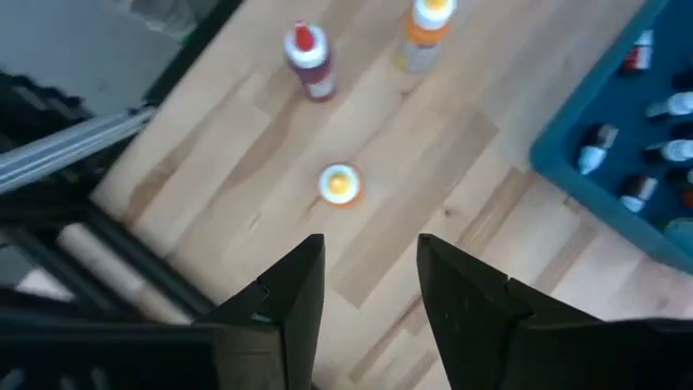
* **camera range to the spot at pixel [430, 147]:** 33.4 centimetres
* **measured depth of the spot at pixel [625, 138]:** 32.4 centimetres
* **the spot at pixel [670, 168] camera range:** 32.1 centimetres
* **the spot at pixel [583, 114] distance to camera:** 32.6 centimetres
